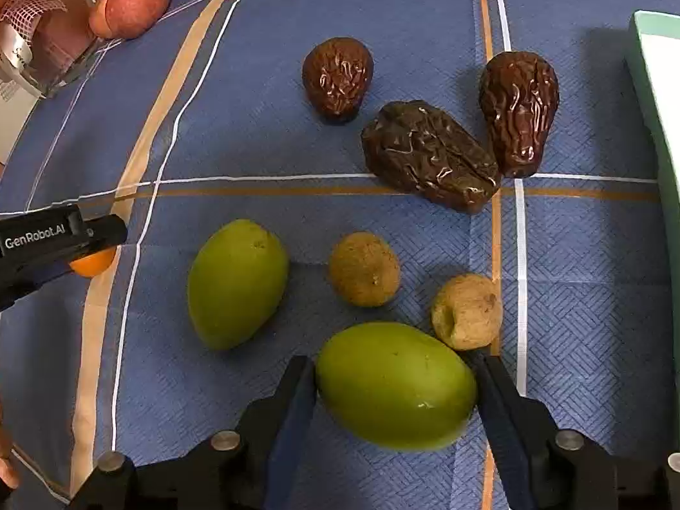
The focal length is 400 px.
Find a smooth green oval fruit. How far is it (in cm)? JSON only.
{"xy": [395, 386], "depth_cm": 10.4}
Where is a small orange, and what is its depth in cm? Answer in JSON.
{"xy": [98, 261], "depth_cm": 18.8}
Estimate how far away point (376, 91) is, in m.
0.183
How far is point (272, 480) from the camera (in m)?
0.070
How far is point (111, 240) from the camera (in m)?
0.182
